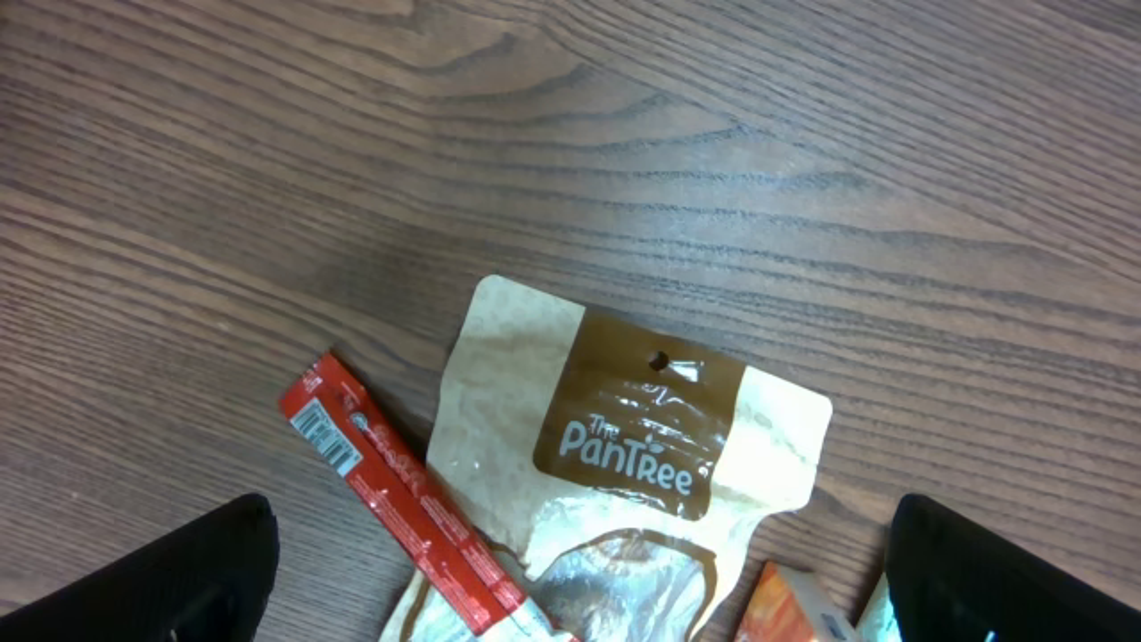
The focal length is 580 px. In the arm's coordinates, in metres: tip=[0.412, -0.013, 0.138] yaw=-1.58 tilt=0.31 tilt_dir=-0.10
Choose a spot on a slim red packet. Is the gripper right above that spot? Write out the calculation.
Slim red packet: at (330, 411)
Going straight down, the gripper lands at: (560, 360)
Gap right in the picture ≈ -0.092 m
Gap up in the picture ≈ -0.023 m
Picture right, in the arm's axes = (cos(yaw), sin(yaw)) = (cos(-1.58), sin(-1.58)) = (-0.009, -1.000)
Picture up, in the arm's axes = (-sin(yaw), cos(yaw)) = (1.000, -0.009)
Move = gap right · picture right + gap up · picture up = -0.092 · (-0.009, -1.000) + (-0.023) · (1.000, -0.009) = (-0.022, 0.092) m
Target = tip + move = (0.412, -0.013) + (-0.022, 0.092) = (0.390, 0.079) m
Distance to move = √((-0.022)² + 0.092²) = 0.095 m
Lined up (within 0.02 m)? 0.095 ≥ 0.02, so no
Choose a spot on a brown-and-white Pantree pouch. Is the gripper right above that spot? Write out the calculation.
Brown-and-white Pantree pouch: at (619, 448)
Going straight down, the gripper lands at: (560, 360)
Gap right in the picture ≈ 0.023 m
Gap up in the picture ≈ -0.032 m
Picture right, in the arm's axes = (cos(yaw), sin(yaw)) = (cos(-1.58), sin(-1.58)) = (-0.009, -1.000)
Picture up, in the arm's axes = (-sin(yaw), cos(yaw)) = (1.000, -0.009)
Move = gap right · picture right + gap up · picture up = 0.023 · (-0.009, -1.000) + (-0.032) · (1.000, -0.009) = (-0.032, -0.023) m
Target = tip + move = (0.412, -0.013) + (-0.032, -0.023) = (0.380, -0.036) m
Distance to move = √((-0.032)² + (-0.023)²) = 0.039 m
Lined up (within 0.02 m)? 0.039 ≥ 0.02, so no
